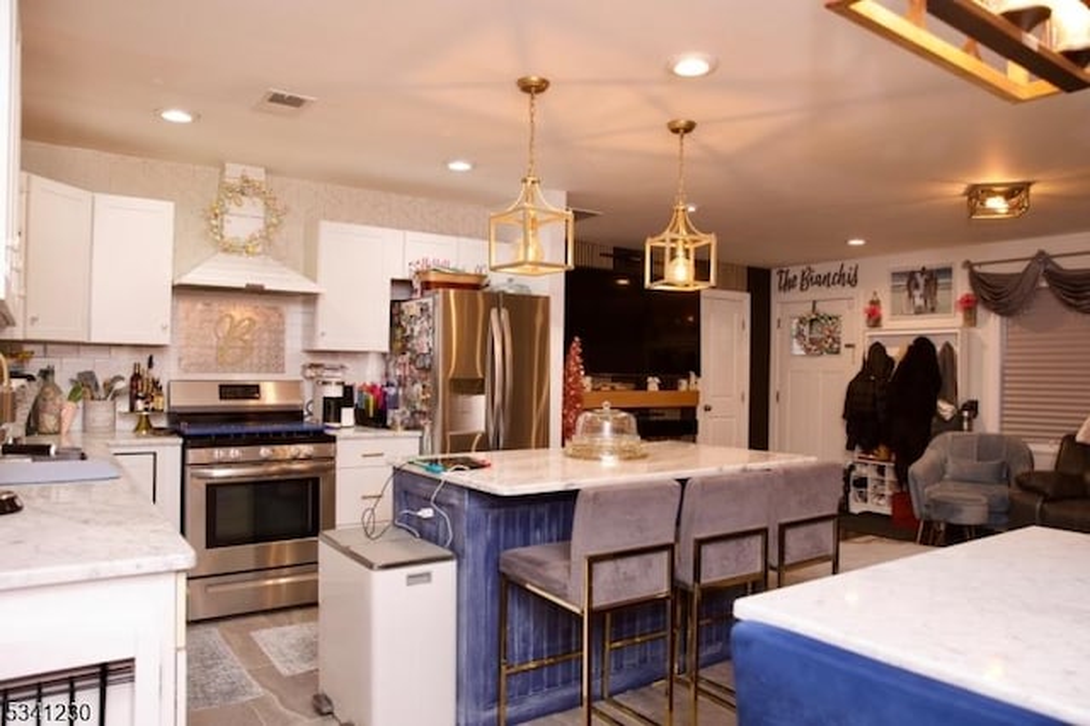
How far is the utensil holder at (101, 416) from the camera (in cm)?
413.3
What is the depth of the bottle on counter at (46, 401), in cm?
389.8
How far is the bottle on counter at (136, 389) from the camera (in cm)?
427.3
